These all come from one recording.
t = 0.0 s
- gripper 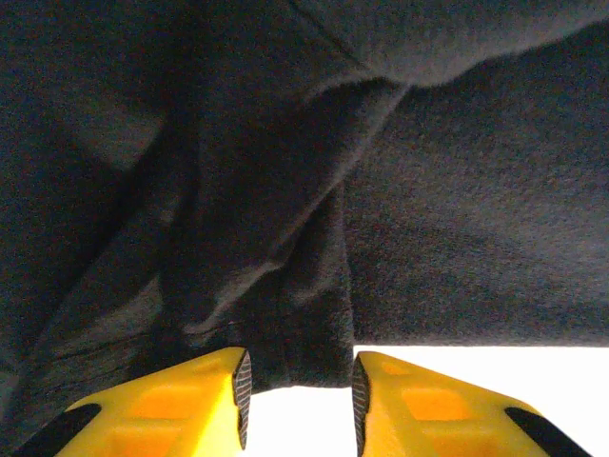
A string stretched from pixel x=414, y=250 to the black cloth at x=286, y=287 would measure 3.4 centimeters.
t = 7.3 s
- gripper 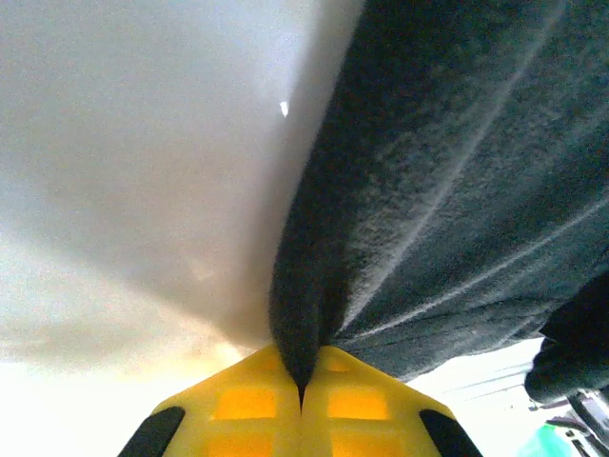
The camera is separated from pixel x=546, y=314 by 16.7 centimeters.
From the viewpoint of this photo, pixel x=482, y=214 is 9.8 centimeters away.
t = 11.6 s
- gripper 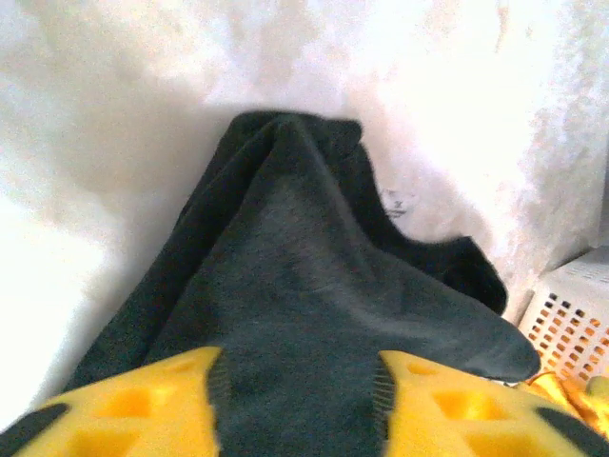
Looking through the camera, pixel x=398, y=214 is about 18.6 centimeters away.
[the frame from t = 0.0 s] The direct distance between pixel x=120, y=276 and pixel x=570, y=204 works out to 10.9 centimeters.
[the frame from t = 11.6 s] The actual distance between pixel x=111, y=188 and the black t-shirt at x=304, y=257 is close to 5.9 centimeters.
